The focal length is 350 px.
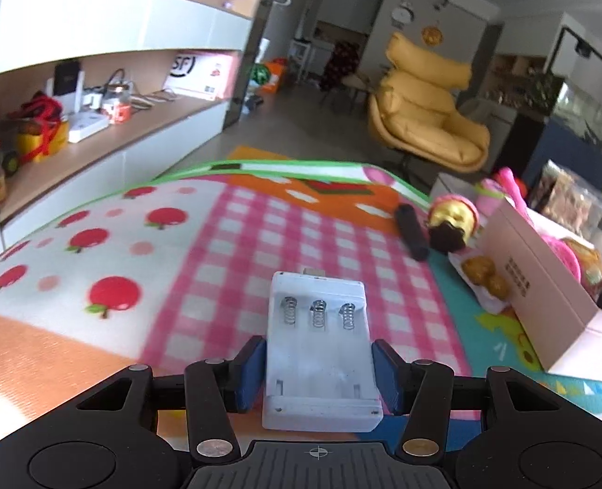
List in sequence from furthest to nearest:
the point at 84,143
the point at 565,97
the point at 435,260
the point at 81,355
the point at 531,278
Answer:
the point at 565,97 → the point at 84,143 → the point at 435,260 → the point at 531,278 → the point at 81,355

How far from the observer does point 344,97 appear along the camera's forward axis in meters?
3.927

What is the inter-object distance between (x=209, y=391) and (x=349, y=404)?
2.51 inches

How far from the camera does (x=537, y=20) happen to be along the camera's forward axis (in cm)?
292.7

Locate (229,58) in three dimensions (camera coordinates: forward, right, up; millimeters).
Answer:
(1736, -408, 1041)

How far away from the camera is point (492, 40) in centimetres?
403.1

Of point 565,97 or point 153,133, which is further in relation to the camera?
point 565,97

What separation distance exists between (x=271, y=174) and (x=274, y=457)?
33.1cm

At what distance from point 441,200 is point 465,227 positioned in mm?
40

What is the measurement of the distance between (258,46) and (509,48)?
360.7 centimetres

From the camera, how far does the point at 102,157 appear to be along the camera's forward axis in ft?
3.070

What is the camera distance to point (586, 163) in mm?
1850

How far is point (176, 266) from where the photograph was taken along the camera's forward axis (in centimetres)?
20.5

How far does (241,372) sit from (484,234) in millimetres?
356

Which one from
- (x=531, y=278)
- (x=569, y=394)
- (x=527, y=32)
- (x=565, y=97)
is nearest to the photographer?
(x=569, y=394)

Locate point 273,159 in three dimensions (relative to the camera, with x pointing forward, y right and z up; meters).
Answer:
(0.431, -0.034, 0.107)

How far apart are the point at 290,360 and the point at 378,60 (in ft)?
18.290

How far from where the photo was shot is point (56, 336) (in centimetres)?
13.9

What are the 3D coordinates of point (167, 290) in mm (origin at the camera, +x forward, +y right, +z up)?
(187, -76, -25)

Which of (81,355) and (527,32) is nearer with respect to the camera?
(81,355)

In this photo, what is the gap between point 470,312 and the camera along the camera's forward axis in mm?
260

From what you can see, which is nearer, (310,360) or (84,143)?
(310,360)

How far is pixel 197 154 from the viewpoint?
1766mm
